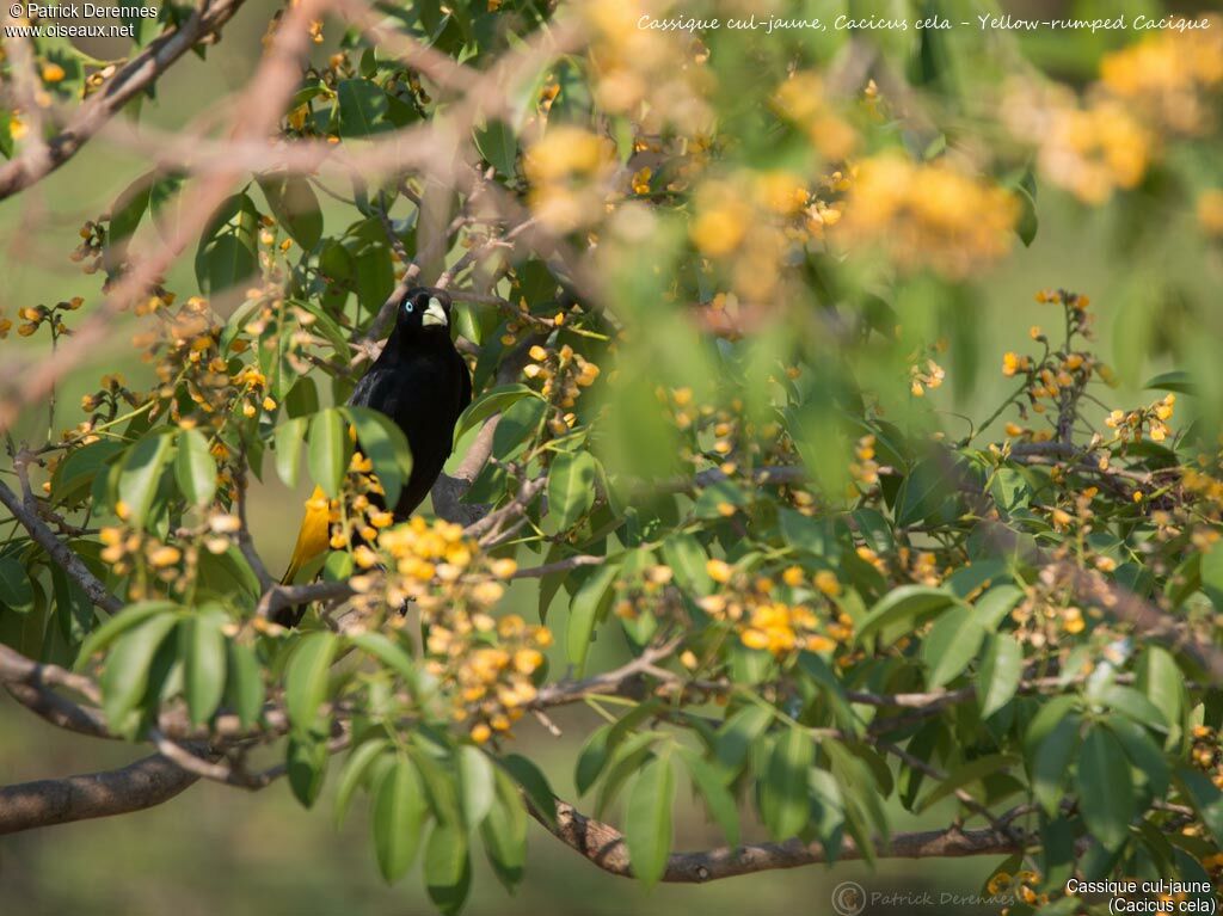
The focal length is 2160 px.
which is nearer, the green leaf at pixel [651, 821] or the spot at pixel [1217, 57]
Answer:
the spot at pixel [1217, 57]
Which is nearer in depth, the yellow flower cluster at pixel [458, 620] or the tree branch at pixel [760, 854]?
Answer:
the yellow flower cluster
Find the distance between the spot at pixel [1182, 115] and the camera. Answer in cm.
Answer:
about 123 cm
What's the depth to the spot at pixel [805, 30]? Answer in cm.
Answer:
about 137 cm
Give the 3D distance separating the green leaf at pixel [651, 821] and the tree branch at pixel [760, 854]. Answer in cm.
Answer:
about 42 cm
